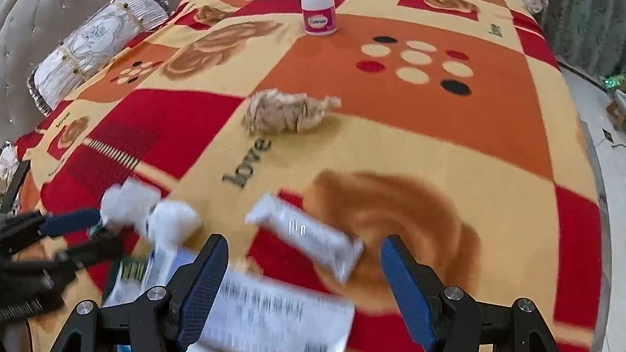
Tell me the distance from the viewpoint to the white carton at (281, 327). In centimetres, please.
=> 13 centimetres
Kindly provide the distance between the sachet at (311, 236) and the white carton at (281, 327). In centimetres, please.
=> 6 centimetres
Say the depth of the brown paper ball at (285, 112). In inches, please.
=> 9 inches
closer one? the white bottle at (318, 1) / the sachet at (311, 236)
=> the sachet
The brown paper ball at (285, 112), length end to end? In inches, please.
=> 4 inches
